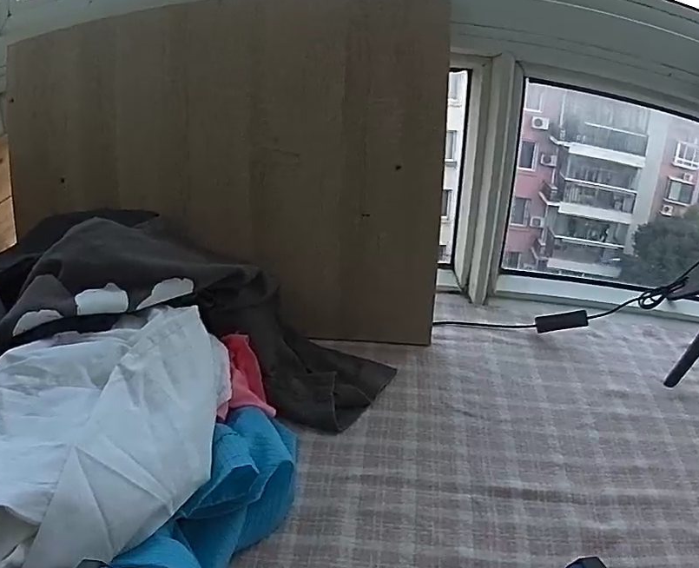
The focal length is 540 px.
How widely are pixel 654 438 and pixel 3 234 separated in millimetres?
839

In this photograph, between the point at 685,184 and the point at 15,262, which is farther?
the point at 685,184

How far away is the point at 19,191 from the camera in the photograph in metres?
0.597

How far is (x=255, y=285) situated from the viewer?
51.3 centimetres

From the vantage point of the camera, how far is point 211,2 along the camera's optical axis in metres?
0.523

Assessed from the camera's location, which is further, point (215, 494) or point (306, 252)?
point (306, 252)

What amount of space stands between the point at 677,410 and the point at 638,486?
0.153 metres

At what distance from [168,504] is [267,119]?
407 mm

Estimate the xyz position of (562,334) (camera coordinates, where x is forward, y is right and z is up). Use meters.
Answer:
(0.646, 0.272, -0.056)

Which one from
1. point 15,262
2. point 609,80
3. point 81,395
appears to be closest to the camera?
point 81,395

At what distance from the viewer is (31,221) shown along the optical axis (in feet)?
1.993

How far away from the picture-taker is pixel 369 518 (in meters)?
0.394

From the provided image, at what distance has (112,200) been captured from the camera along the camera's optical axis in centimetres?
59.4

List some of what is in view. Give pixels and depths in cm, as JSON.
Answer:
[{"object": "blue garment", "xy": [211, 539], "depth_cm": 34.9}, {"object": "stiff wooden board", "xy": [228, 166], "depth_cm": 57.4}, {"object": "plaid cloth", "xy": [437, 513], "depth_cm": 39.9}, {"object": "white shirt", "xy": [63, 435], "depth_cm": 29.0}]

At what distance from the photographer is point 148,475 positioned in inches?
11.90

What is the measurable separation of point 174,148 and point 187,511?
0.406 meters

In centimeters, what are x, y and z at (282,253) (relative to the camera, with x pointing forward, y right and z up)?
(59.8, -7.4, 3.6)

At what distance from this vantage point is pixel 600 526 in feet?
1.255
